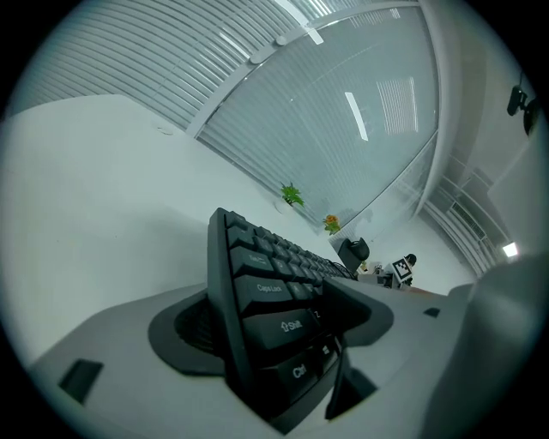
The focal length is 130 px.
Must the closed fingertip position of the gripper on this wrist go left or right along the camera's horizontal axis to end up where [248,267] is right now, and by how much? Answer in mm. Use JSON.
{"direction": "left", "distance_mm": 27}

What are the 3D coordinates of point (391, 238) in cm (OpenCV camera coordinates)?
(225.3, 41.0, 198.2)

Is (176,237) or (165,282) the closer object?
(165,282)

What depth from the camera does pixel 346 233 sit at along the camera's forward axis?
108.2 cm

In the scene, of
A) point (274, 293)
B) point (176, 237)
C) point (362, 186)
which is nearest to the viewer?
point (274, 293)

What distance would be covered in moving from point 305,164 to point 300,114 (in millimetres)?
194

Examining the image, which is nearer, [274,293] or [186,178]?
[274,293]

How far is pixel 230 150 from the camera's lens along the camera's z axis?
38.0 cm

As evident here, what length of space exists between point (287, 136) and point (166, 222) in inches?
17.32

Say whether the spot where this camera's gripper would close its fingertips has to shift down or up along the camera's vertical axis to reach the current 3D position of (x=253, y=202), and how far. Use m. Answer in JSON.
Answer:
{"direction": "up", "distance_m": 0.092}

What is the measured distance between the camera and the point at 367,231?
4.028ft

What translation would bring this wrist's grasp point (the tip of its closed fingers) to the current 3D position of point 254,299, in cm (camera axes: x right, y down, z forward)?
(-2.0, -0.5, -4.1)

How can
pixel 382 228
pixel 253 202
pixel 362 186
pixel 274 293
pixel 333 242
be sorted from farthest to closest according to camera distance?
pixel 382 228 > pixel 333 242 > pixel 362 186 > pixel 253 202 > pixel 274 293

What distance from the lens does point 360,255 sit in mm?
1083

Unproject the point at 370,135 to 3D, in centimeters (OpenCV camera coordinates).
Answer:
(46.6, -40.0, 48.5)

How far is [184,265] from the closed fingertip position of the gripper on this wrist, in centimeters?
10.3

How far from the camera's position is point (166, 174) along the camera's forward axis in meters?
0.157

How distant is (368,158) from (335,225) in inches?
16.44

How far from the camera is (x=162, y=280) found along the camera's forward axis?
3.54 inches

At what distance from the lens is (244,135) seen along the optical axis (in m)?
0.362

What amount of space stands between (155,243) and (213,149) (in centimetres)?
35.8

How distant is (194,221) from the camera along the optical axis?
15.6 centimetres

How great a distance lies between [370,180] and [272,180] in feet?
2.152

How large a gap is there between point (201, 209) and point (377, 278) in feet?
1.344

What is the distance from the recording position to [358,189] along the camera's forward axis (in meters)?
0.733

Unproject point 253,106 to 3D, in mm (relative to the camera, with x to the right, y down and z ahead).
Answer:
(-63, -328, 310)
